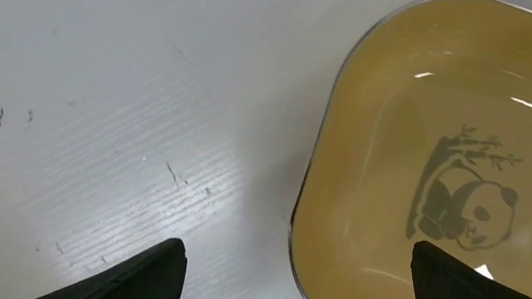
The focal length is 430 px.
the panda motif @ 459,206 horizontal offset from tool tip: Right: 7.4 cm
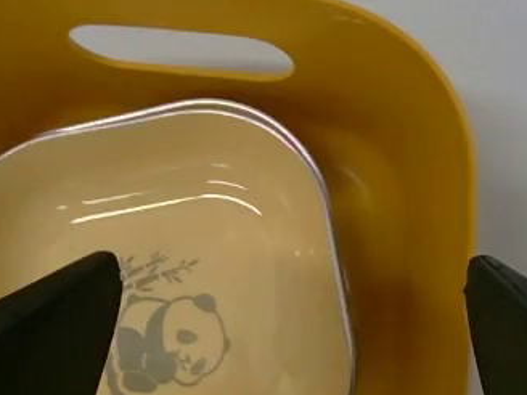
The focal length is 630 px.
the panda motif horizontal offset from tool tip: Left: 5.1 cm
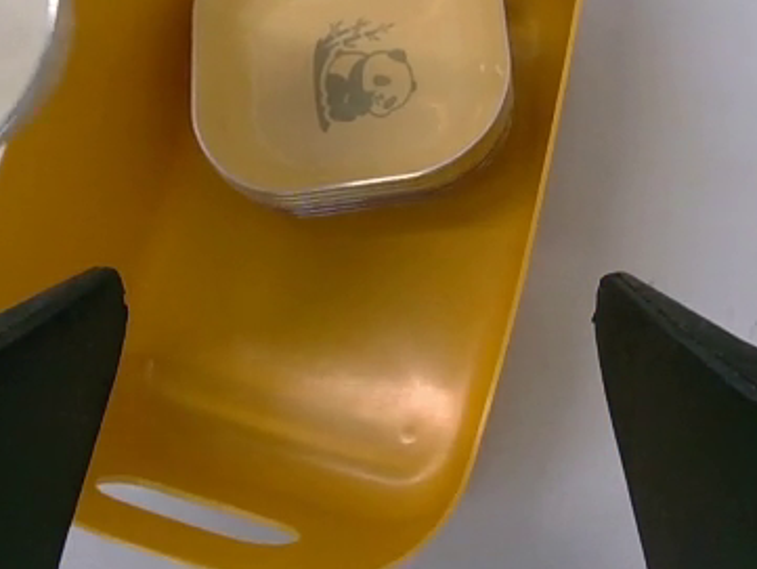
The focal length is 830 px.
the orange-yellow plastic bin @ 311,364 horizontal offset from tool tip: Left: 3.1 cm
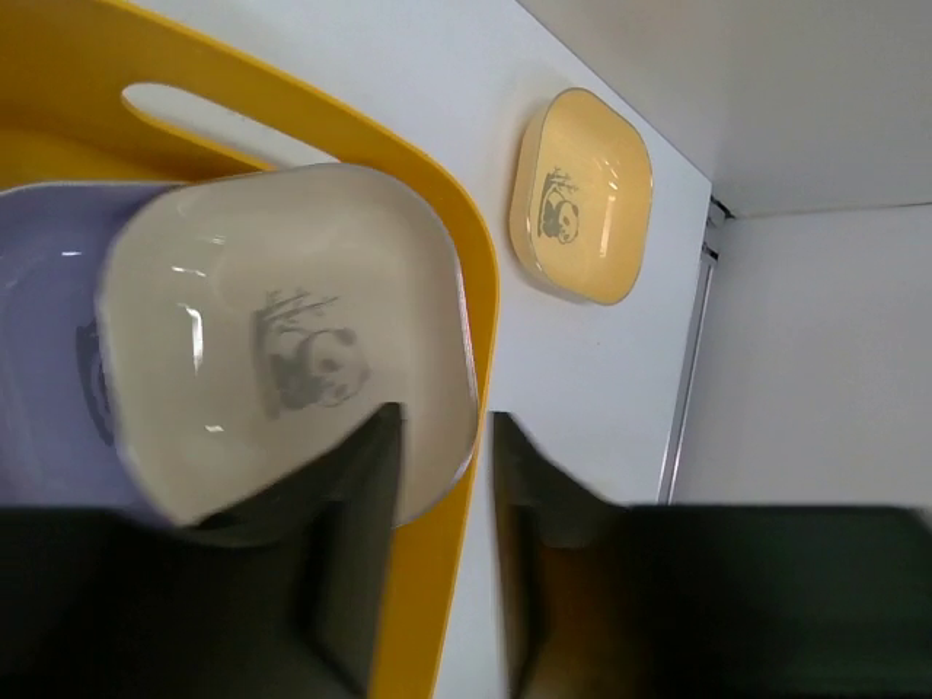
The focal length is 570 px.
the orange-yellow plastic bin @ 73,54 horizontal offset from tool tip: Left: 10.5 cm
